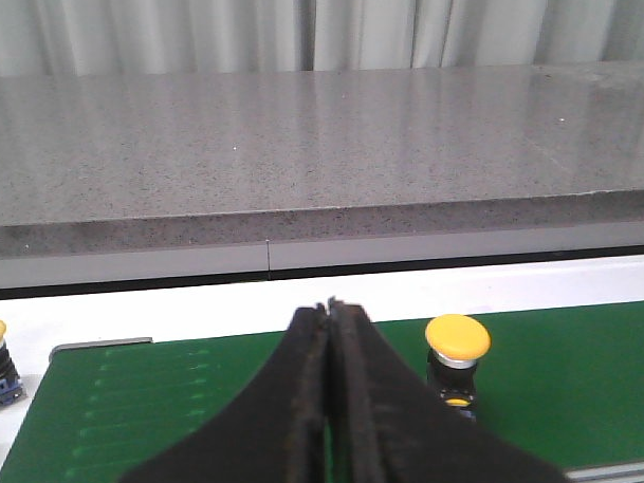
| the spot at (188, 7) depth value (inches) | 39.7 |
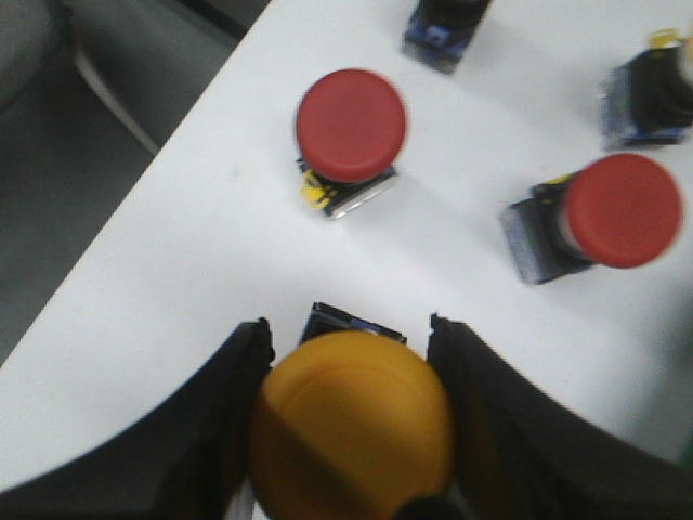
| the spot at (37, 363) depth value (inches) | 9.2 |
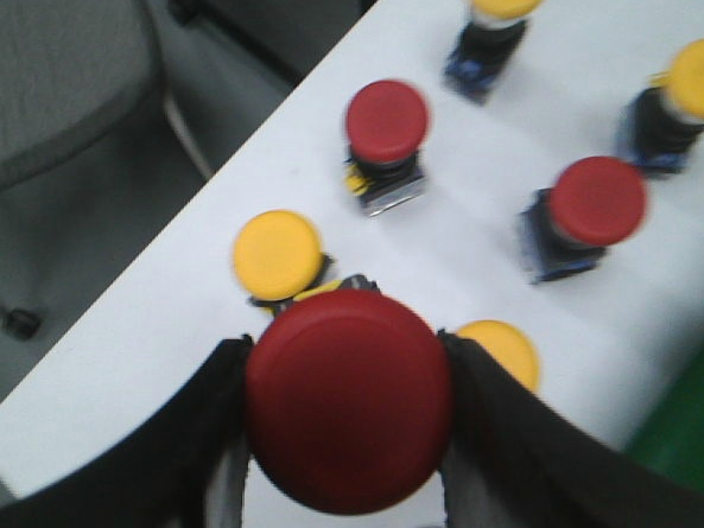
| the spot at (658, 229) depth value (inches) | 12.0 |
